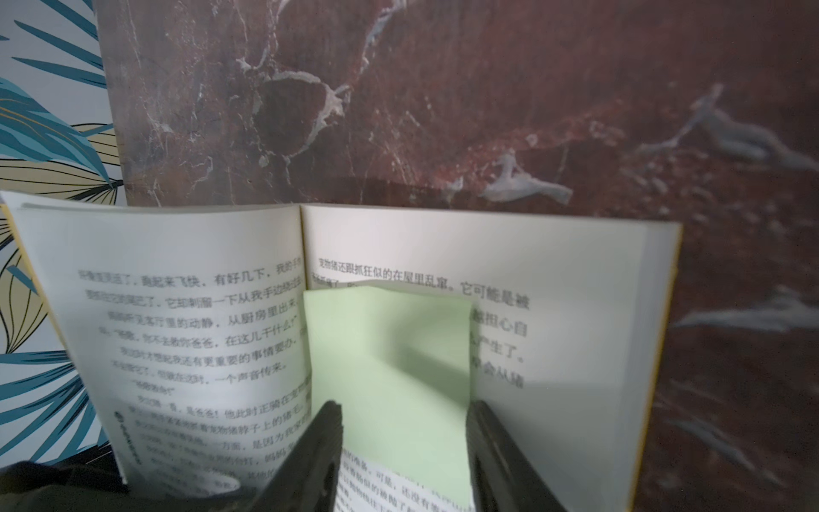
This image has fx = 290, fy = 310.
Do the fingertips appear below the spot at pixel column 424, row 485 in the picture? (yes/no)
no
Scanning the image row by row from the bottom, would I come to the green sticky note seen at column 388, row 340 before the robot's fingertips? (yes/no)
no
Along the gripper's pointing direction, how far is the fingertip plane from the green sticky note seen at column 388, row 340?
2.1 centimeters
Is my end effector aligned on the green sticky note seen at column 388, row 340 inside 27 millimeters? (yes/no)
yes
